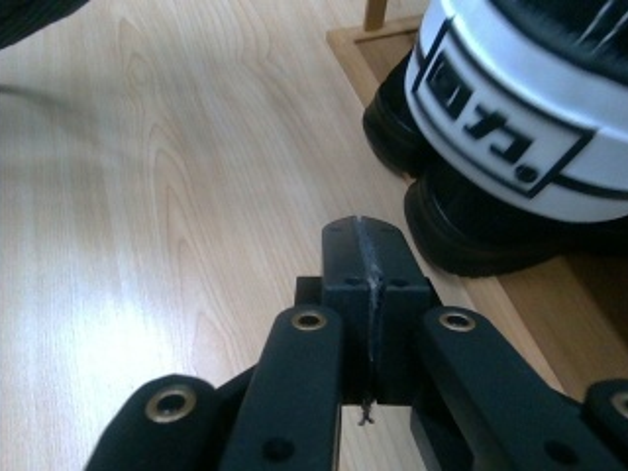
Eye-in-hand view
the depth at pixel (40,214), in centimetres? 31.9 cm
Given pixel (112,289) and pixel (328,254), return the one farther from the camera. Pixel (112,289)
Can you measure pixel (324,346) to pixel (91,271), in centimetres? 27.7 cm
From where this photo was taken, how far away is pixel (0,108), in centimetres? 37.0 cm
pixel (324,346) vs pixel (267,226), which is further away Pixel (267,226)
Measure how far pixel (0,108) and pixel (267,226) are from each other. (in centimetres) 26.5 cm
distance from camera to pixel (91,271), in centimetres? 29.8 cm
